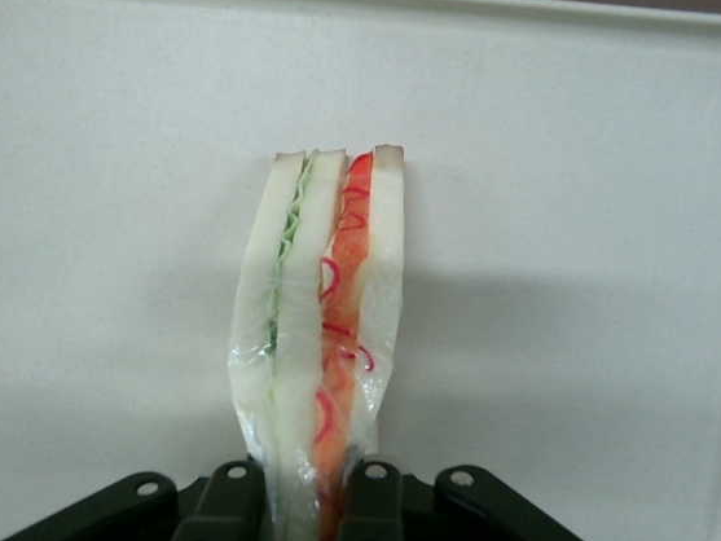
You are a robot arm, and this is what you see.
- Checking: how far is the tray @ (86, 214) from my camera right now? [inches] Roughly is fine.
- 8 inches.
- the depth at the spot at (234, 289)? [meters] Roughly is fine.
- 0.21 meters.
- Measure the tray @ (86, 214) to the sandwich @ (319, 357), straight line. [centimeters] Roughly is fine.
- 13 centimeters.
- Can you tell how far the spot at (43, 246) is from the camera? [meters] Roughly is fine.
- 0.20 meters.
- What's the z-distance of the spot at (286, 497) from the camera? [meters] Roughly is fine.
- 0.12 meters.
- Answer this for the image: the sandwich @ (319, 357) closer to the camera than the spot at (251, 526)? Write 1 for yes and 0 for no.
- 0
